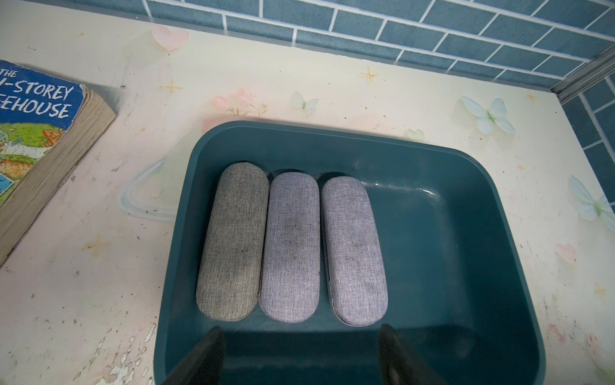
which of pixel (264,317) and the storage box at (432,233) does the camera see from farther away the storage box at (432,233)
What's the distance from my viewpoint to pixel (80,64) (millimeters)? approximately 295 mm
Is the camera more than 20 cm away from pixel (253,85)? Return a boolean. true
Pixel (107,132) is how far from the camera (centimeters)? approximately 27.2 cm
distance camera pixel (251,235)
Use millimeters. approximately 226 mm
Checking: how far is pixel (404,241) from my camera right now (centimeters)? approximately 29.0 cm
